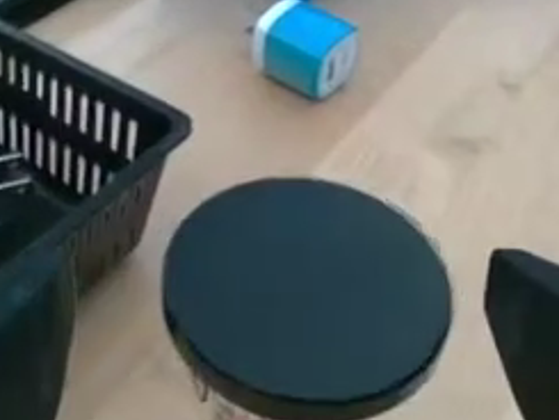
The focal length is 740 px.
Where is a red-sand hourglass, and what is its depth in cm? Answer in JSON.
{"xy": [306, 293], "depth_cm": 11.2}
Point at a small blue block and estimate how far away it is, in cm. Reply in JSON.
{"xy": [306, 46], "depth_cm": 29.7}
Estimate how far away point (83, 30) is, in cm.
34.7
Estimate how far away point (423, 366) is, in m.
0.105
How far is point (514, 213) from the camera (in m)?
0.262
